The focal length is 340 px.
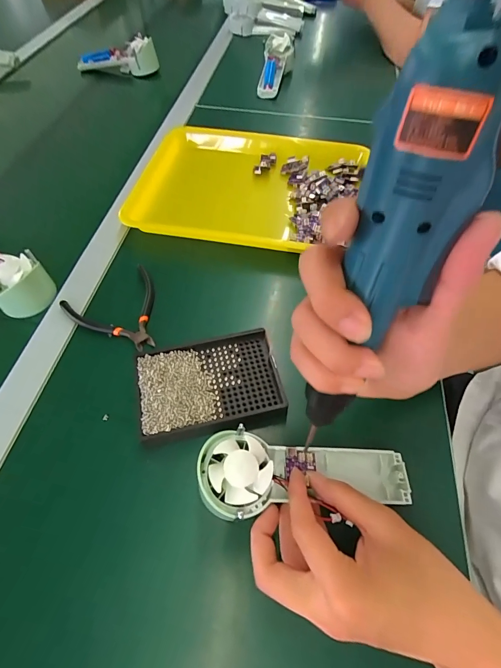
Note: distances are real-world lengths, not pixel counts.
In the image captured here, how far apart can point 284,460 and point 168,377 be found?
5.13 inches

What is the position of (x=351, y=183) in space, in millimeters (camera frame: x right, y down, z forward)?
(150, -225, 500)

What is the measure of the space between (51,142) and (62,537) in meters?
0.865

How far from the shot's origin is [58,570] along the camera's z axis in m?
0.391

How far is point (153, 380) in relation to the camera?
12.53 inches

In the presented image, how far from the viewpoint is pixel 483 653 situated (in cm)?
19.9

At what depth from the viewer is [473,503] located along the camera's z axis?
352 mm

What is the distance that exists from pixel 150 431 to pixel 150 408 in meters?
0.021

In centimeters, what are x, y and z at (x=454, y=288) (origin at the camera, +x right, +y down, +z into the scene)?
(9.2, -2.1, 15.1)

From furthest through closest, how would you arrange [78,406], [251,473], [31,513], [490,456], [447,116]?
[78,406] → [31,513] → [490,456] → [251,473] → [447,116]

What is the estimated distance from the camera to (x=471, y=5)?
0.099 metres

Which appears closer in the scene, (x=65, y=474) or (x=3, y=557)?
(x=3, y=557)

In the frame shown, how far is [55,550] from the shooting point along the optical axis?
405mm

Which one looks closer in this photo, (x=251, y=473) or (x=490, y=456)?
(x=251, y=473)

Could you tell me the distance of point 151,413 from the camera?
301 mm

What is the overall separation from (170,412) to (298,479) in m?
0.124

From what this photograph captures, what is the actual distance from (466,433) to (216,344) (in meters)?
0.353

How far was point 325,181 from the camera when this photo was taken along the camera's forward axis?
0.465 metres

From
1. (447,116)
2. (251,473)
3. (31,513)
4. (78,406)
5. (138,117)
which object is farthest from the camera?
(138,117)

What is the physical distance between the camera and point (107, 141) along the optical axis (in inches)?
33.89

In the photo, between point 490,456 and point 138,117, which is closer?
point 490,456

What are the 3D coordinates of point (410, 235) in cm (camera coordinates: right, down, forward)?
(6.5, -4.0, 13.7)

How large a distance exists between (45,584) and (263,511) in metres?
0.304
